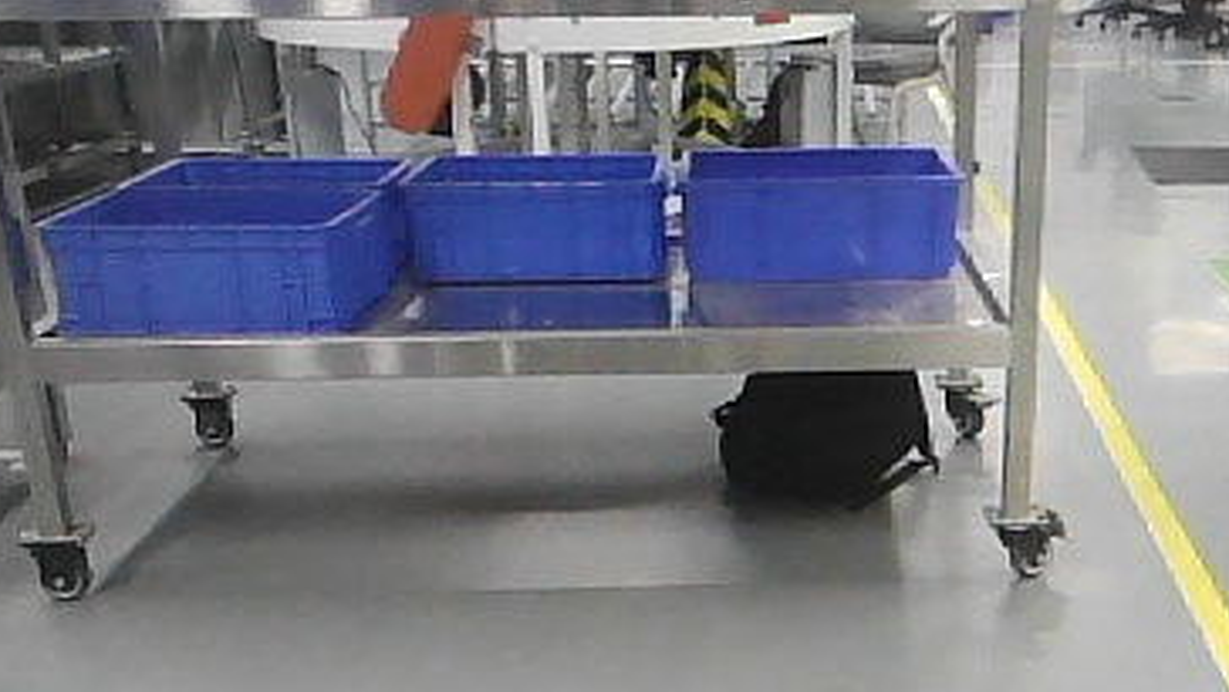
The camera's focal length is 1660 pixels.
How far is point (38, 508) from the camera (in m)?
2.43
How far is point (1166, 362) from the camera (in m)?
3.54
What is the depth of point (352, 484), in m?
2.90
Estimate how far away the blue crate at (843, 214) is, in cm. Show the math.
True span ≈ 43.2 cm
Edge pixels: (687, 217), (957, 212)
Span in the image = √((957 − 687)² + (217 − 212)²) = 270 px
Distance = focal length × true span / span in the image = 1660 × 43.2 / 270 = 265.6 cm
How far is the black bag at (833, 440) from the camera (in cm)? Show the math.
True span ≈ 35.2 cm
Edge pixels: (720, 440), (930, 440)
Span in the image = 930 − 720 = 210 px
Distance = focal length × true span / span in the image = 1660 × 35.2 / 210 = 278.2 cm
